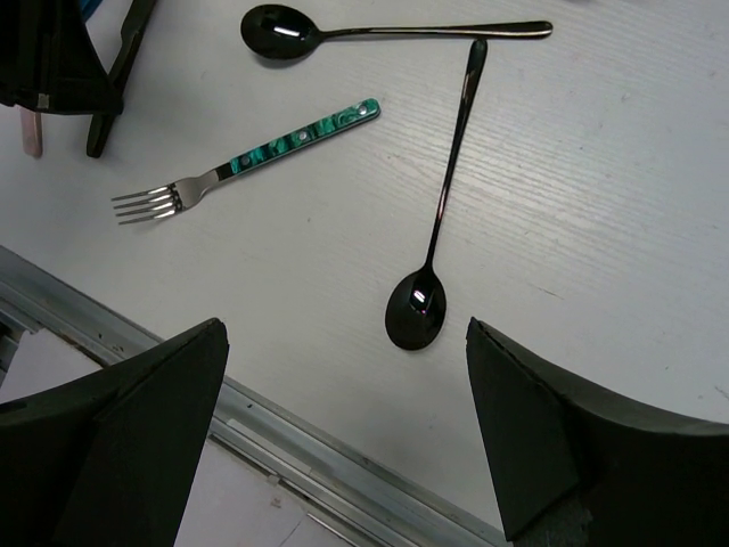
From the viewpoint of this photo, the teal-handled fork at pixel (268, 149) is 32.0 cm away.
From the viewpoint of this photo, pixel (123, 217) is 36.2 cm away.
From the viewpoint of this photo, the black spoon at pixel (418, 311) is 27.9 cm away.
From the viewpoint of this photo, pixel (112, 17) is 36.3 cm away.
From the viewpoint of this photo, pixel (265, 482) is 32.7 cm away.
From the viewpoint of this photo, pixel (533, 155) is 28.6 cm away.
Pixel (641, 311) lies at roughly 27.1 cm from the camera.
